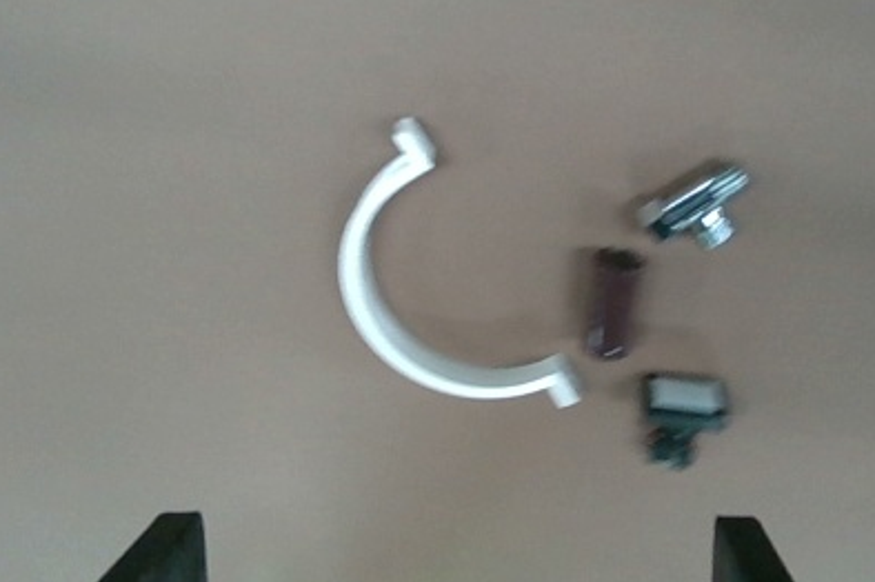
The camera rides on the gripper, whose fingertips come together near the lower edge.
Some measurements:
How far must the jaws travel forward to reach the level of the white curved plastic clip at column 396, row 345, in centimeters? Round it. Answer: 36 centimeters
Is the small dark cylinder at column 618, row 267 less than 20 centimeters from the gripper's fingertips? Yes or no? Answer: no
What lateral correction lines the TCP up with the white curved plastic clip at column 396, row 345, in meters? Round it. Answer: 0.06 meters left
